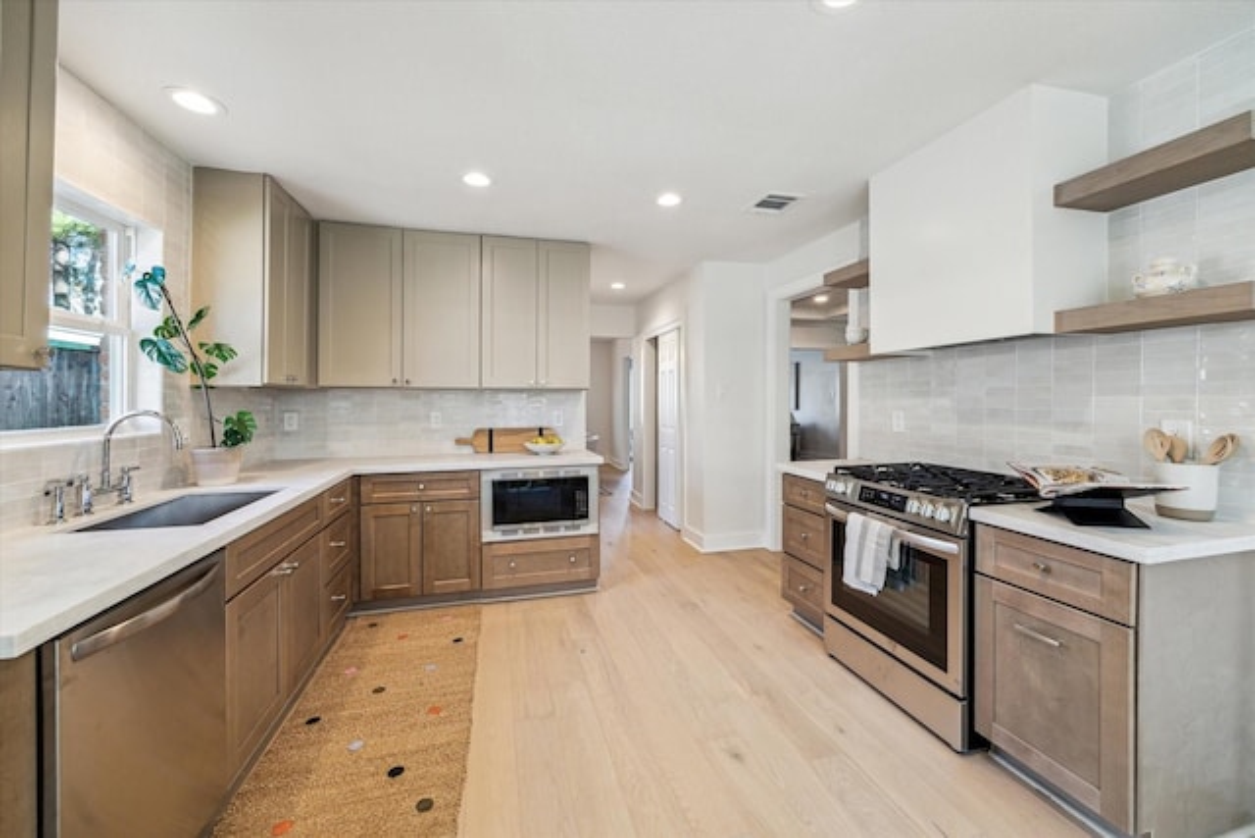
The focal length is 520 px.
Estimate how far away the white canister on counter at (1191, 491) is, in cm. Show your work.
Edges: (1154, 496), (1218, 496)
True size ≈ 19.9 cm
Apparent size = 1218 - 1154 = 64 px
Depth = focal length · true size / apparent size = 520 · 19.9 / 64 = 161.7 cm
